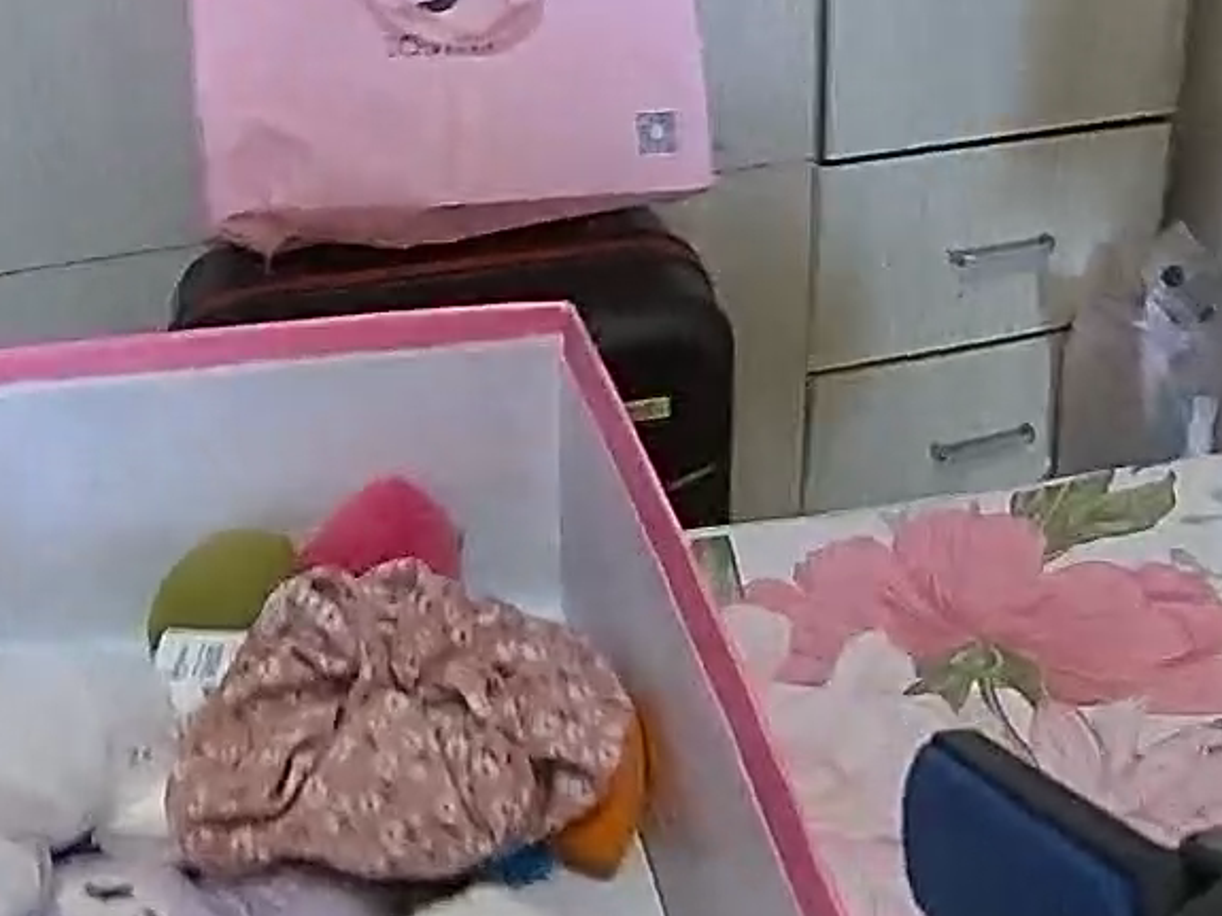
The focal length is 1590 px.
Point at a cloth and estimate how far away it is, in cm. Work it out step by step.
Position in the image: (392, 727)
Opposite edges: (198, 711), (627, 732)
Apparent span = √((627 − 198)² + (732 − 711)²) = 430 px
Real span ≈ 10.4 cm
Distance = focal length × real span / apparent span = 1590 × 10.4 / 430 = 38.5 cm
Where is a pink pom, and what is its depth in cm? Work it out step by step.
Position in the image: (392, 515)
Opposite edges: (328, 520), (459, 532)
Apparent span = √((459 − 328)² + (532 − 520)²) = 132 px
Real span ≈ 3.9 cm
Distance = focal length × real span / apparent span = 1590 × 3.9 / 132 = 47.0 cm
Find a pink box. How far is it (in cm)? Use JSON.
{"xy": [26, 496], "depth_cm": 46.8}
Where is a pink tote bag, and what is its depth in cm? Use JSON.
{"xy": [440, 18], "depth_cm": 97.1}
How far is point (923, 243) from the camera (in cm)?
125.5
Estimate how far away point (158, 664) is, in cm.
43.0
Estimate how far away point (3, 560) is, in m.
0.479
